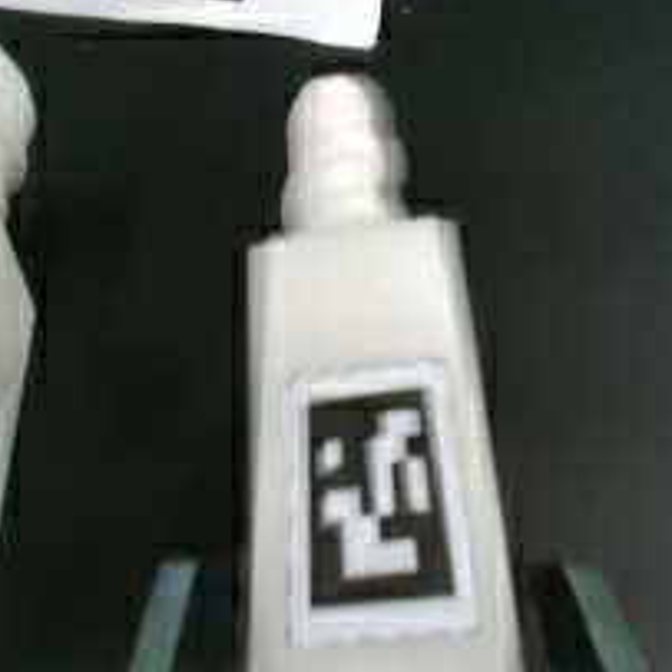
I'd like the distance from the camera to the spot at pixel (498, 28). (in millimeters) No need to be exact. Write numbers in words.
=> one hundred eighty millimetres
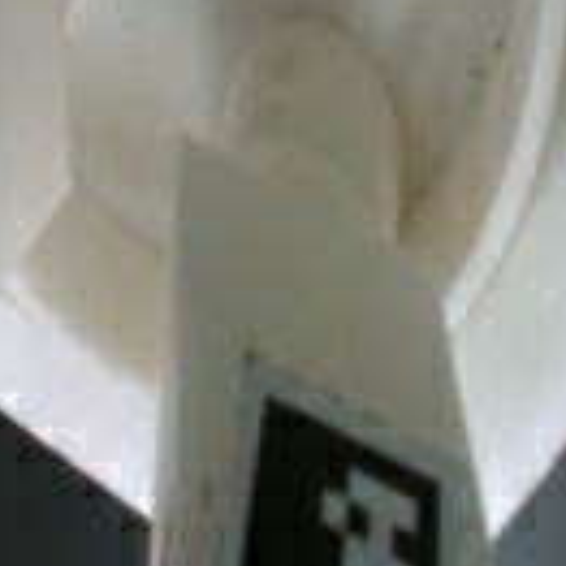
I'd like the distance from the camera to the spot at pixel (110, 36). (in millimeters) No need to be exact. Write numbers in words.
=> one hundred twenty-three millimetres
